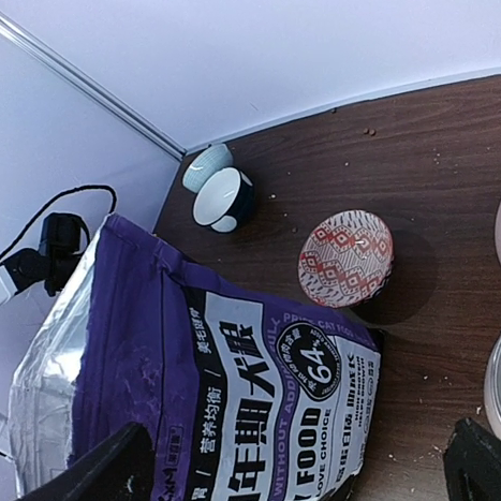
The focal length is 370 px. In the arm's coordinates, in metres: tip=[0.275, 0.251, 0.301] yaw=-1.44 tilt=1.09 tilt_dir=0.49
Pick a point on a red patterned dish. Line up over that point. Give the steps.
Red patterned dish: pixel (345, 259)
Where the gripper would land: (467, 438)
Gap right in the picture ≈ -0.106 m
Gap up in the picture ≈ 0.230 m
Picture right, in the arm's axes = (cos(yaw), sin(yaw)) = (cos(-1.44), sin(-1.44)) = (0.130, -0.991)
Picture up, in the arm's axes = (-sin(yaw), cos(yaw)) = (0.991, 0.130)
Move = gap right * picture right + gap up * picture up = -0.106 * (0.130, -0.991) + 0.230 * (0.991, 0.130) = (0.214, 0.135) m
Target = tip + move = (0.275, 0.251) + (0.214, 0.135) = (0.489, 0.386) m
Distance to move = sqrt(0.214^2 + 0.135^2) = 0.253 m
Lined up already (within 0.02 m)? 0.253 >= 0.02, so no
